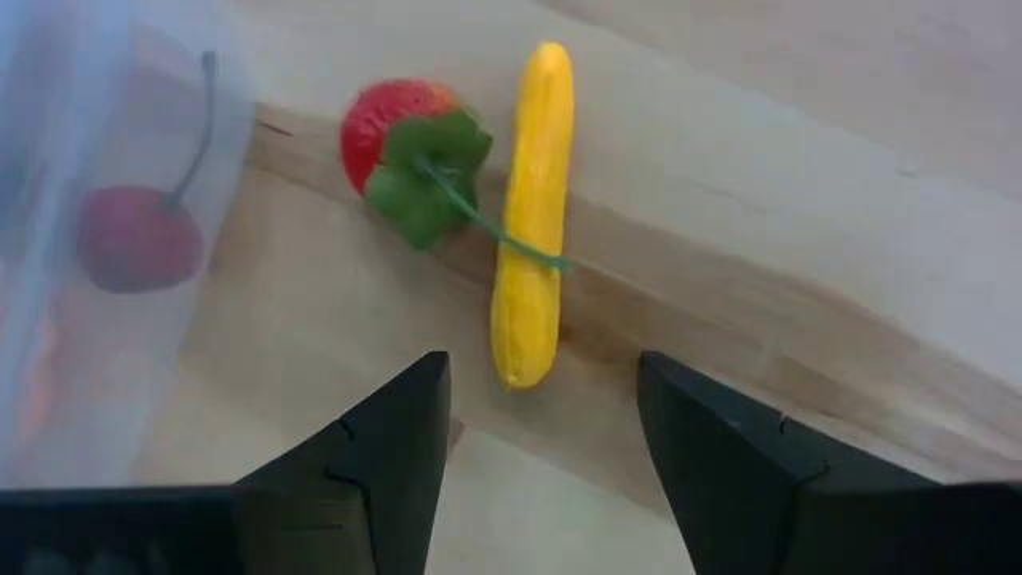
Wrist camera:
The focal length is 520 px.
For the small red toy strawberry near (x=417, y=142), the width is 3.0 cm.
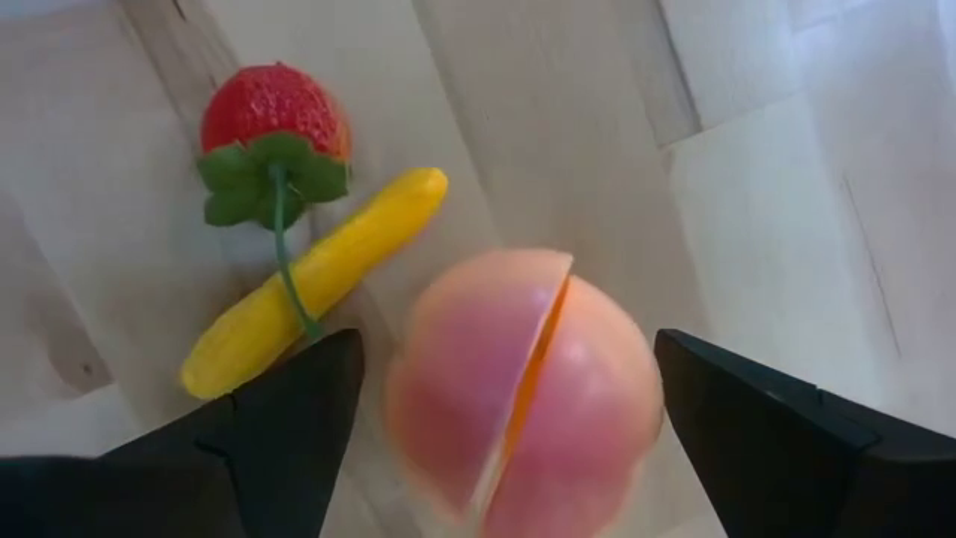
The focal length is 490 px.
For the strawberry near (x=277, y=141), the width is 2.5 cm.
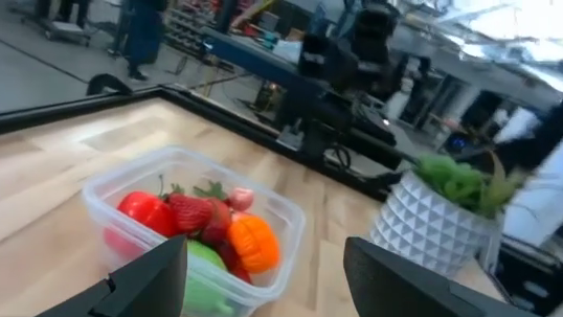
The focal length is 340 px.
For the small red strawberry near (x=193, y=208), the width is 3.2 cm.
